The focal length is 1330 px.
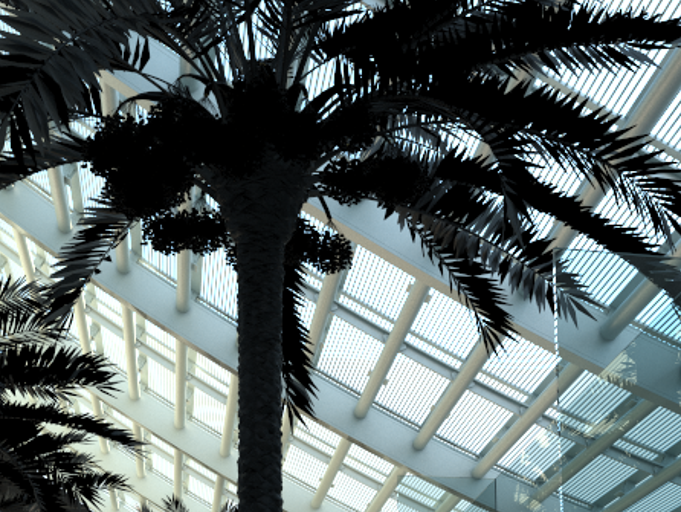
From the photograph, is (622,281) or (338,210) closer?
(622,281)

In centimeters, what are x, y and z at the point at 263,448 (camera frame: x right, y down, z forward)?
(-42, 100, 715)

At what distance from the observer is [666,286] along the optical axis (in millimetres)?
4051

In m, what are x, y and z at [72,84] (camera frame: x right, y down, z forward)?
(-1.08, -0.66, 6.02)

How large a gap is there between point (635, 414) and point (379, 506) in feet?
63.4

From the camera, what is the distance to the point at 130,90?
14125 mm

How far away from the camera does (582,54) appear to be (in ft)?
27.6

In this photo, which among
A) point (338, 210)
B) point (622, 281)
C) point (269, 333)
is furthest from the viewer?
point (338, 210)

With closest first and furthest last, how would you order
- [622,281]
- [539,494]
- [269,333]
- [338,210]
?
[622,281] < [539,494] < [269,333] < [338,210]

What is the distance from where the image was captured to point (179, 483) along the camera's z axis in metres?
29.2

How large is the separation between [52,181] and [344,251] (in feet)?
36.0

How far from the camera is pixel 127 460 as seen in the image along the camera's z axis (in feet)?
102

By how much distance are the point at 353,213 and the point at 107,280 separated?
6793 mm

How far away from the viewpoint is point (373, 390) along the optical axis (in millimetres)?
18176

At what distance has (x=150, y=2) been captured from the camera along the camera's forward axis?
6868mm

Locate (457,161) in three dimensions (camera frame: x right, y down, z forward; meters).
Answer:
(0.66, -0.52, 7.80)

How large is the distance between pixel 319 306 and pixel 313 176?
29.7ft

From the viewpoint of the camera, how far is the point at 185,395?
23.4 m

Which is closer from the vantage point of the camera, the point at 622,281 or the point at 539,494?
the point at 622,281

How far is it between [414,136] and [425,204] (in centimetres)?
86

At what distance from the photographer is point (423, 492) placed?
662 cm

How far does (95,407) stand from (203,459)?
357 centimetres
